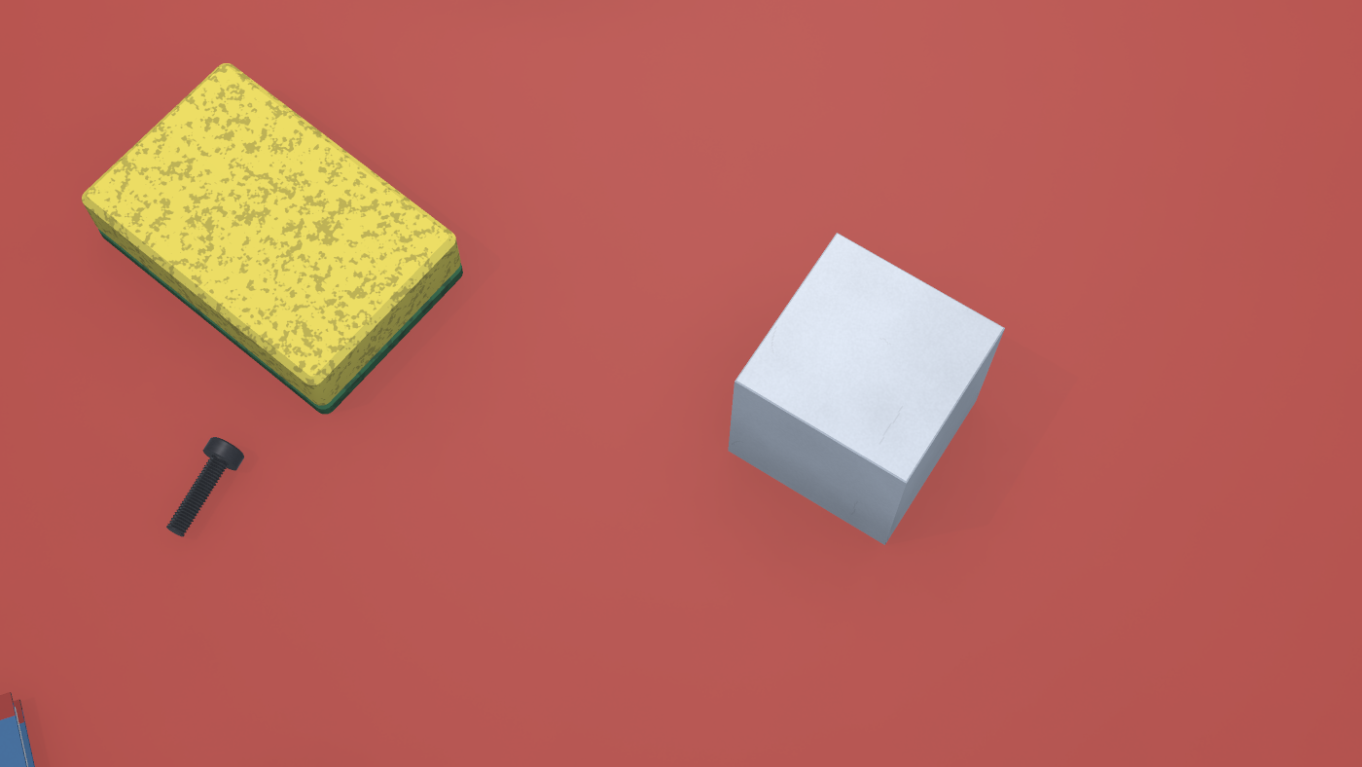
* **the block at (860, 386) camera distance:** 53.1 cm
* **the sponge at (275, 237) depth (from camera):** 57.9 cm
* **camera-to-bolt at (205, 482) distance:** 56.7 cm
* **distance from the block at (860, 386) to the sponge at (275, 237):** 18.2 cm
* **the bolt at (205, 482) to pixel (271, 305) straight line:** 5.5 cm
* **pixel (205, 307) camera depth:** 57.8 cm
* **pixel (673, 60) observed depth:** 63.4 cm
